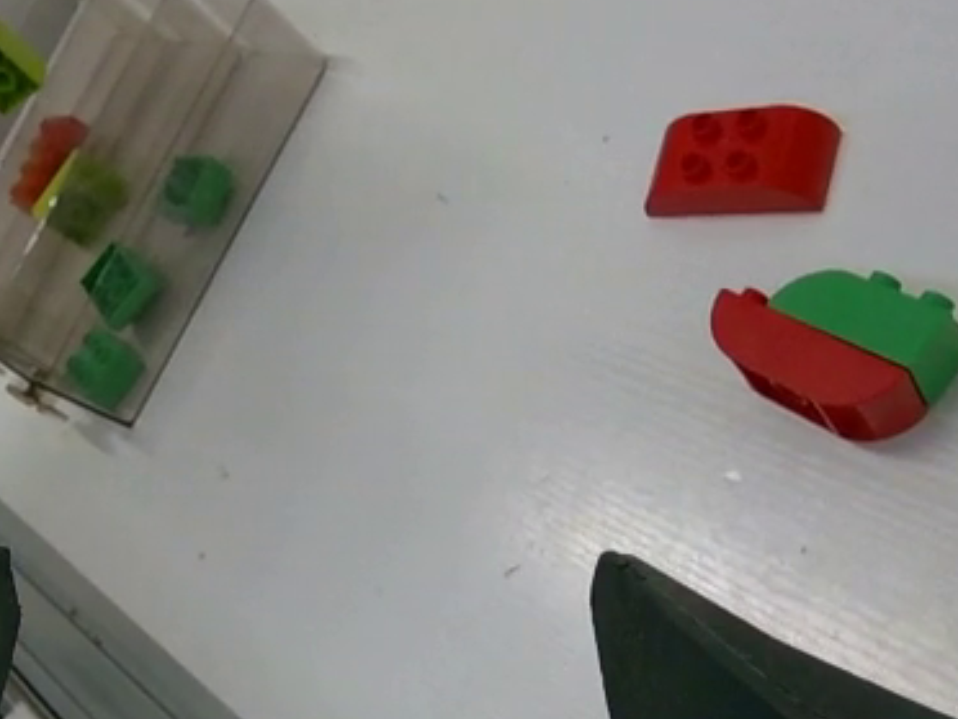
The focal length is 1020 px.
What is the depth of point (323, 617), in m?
0.413
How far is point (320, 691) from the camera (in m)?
0.401
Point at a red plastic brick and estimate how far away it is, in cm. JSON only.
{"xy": [760, 158], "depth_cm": 33.9}
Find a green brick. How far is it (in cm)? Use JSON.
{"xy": [915, 331], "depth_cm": 27.7}
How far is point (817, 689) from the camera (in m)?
0.093
